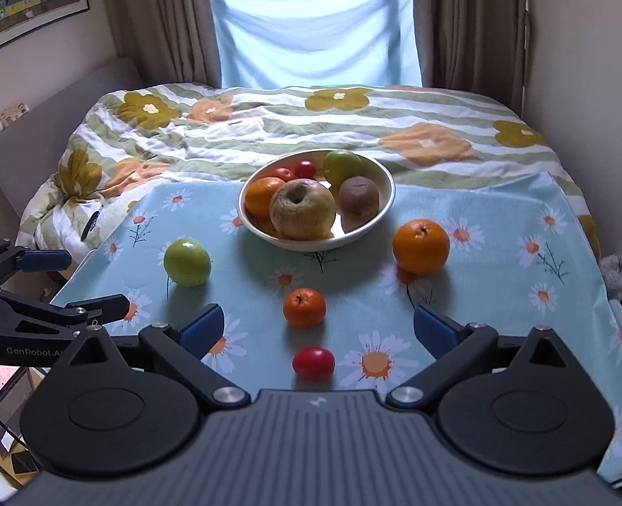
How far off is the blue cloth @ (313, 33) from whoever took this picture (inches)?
50.8 inches

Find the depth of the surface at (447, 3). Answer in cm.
91.6 centimetres

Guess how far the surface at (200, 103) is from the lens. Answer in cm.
126.4 centimetres

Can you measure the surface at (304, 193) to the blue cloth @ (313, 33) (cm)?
145.6 centimetres

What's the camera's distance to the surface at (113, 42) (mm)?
1180 millimetres

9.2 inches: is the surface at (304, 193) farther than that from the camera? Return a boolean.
True

